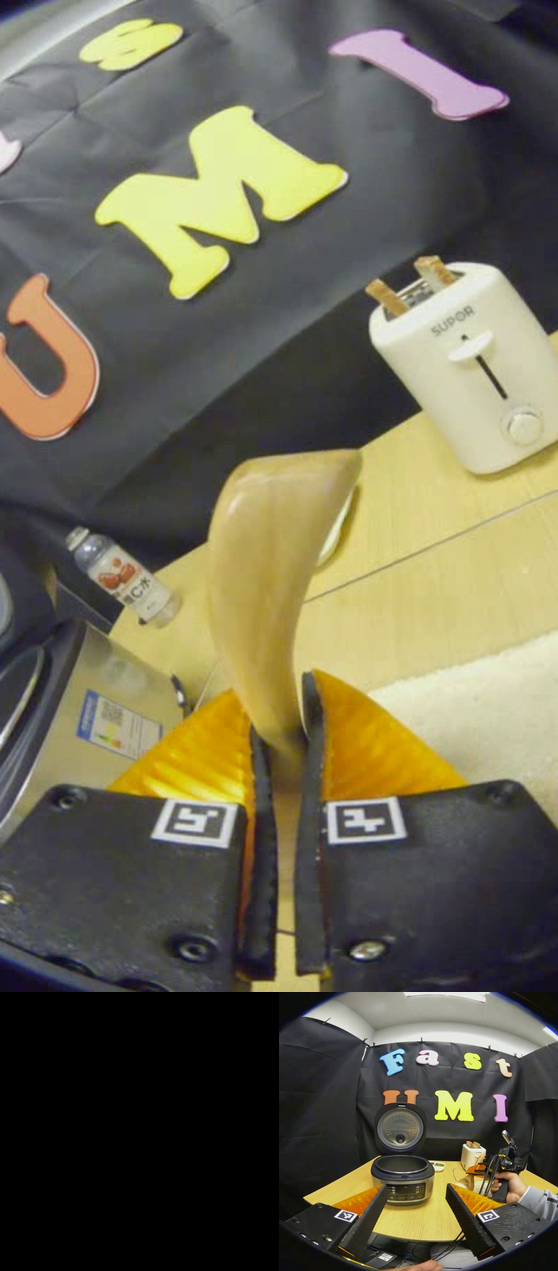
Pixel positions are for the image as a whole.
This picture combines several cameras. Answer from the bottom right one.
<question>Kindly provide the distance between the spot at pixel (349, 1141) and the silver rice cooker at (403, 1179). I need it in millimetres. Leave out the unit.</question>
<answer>817</answer>
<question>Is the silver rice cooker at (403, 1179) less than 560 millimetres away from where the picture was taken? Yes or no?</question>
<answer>yes</answer>
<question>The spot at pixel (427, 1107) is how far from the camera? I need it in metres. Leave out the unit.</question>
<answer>0.989</answer>
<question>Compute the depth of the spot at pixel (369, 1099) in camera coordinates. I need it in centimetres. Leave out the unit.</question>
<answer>99.9</answer>
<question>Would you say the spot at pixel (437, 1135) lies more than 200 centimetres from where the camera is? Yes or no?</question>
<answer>no</answer>
